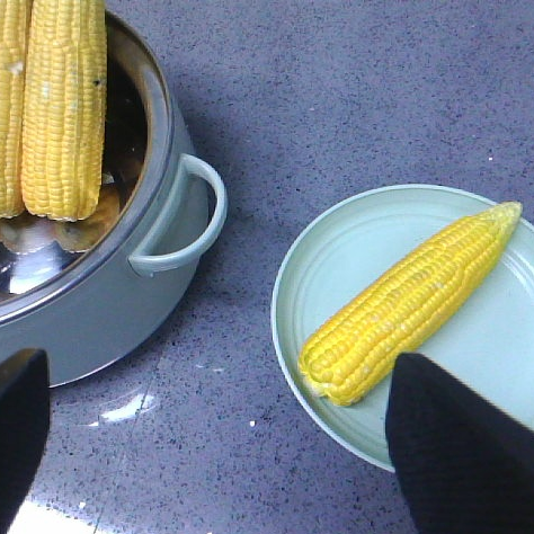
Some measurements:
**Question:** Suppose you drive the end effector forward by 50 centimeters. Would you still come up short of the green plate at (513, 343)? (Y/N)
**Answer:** N.

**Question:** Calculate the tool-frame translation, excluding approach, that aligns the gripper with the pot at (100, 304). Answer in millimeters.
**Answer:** 67 to the left; 68 down

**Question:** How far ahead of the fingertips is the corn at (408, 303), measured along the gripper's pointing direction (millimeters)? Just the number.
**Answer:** 203

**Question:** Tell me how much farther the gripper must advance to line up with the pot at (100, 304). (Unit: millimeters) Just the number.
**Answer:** 179

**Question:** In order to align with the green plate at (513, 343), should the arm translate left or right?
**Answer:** right

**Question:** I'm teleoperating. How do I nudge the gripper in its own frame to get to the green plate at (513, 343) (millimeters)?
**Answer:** 188 to the right; 115 down; 216 forward

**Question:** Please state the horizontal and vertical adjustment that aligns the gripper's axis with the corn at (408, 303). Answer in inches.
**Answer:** 4.4 to the right; 3.1 down

